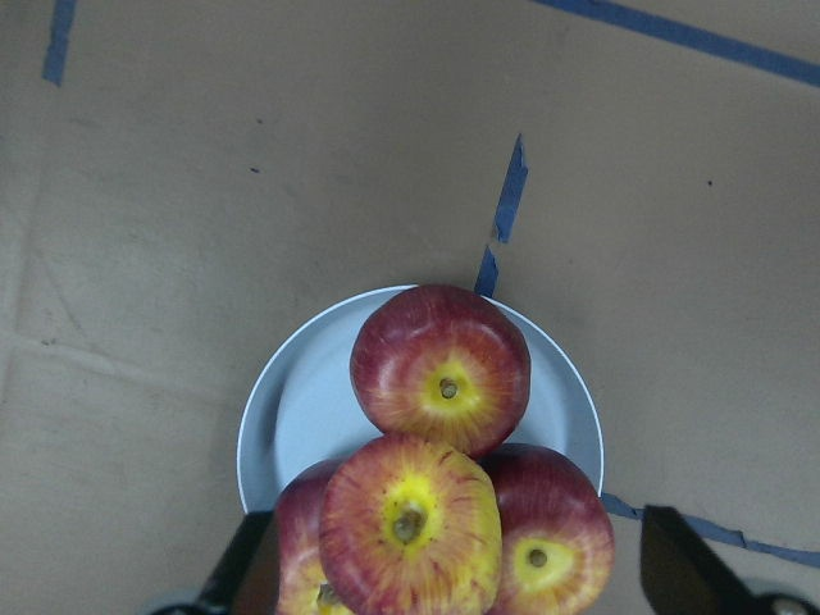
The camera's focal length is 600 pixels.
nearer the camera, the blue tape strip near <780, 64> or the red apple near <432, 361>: the red apple
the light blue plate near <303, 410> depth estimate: 30.7 centimetres
